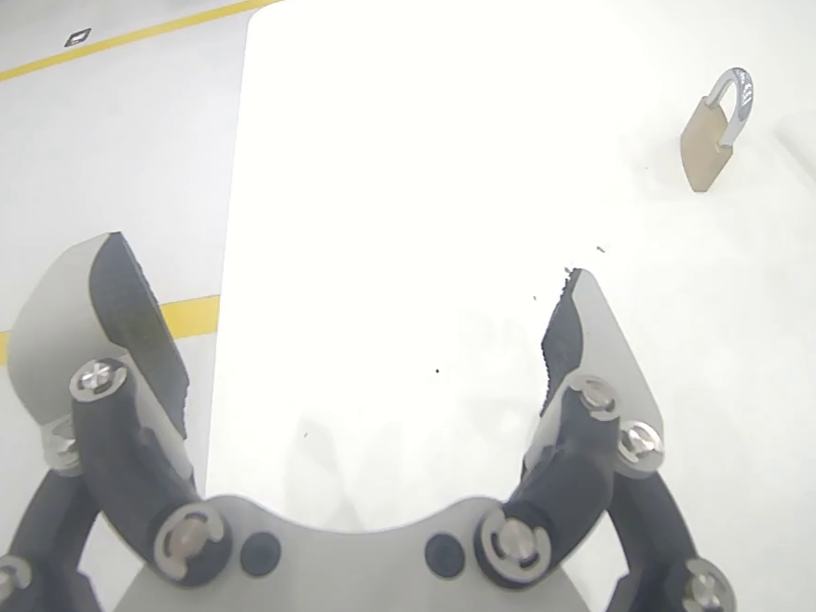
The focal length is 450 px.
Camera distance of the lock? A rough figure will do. Approximately 24cm
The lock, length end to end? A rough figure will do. Approximately 6cm
